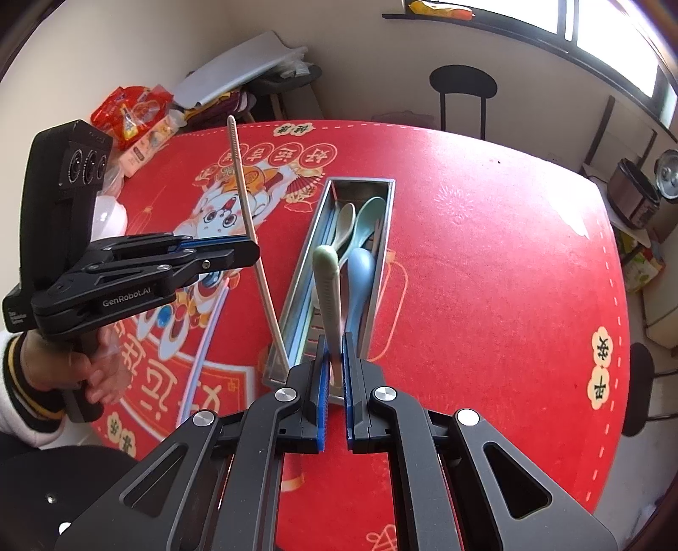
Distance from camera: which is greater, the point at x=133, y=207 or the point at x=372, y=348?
The point at x=133, y=207

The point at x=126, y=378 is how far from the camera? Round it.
About 31 centimetres

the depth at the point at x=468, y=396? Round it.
About 23 centimetres

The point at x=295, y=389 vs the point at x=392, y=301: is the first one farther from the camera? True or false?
False

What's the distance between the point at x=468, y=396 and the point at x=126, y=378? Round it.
About 50 centimetres

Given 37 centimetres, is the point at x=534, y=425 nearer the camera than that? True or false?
True

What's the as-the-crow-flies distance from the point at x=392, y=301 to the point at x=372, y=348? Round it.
About 6 centimetres

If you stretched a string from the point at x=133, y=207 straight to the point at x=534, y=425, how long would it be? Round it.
About 92 centimetres

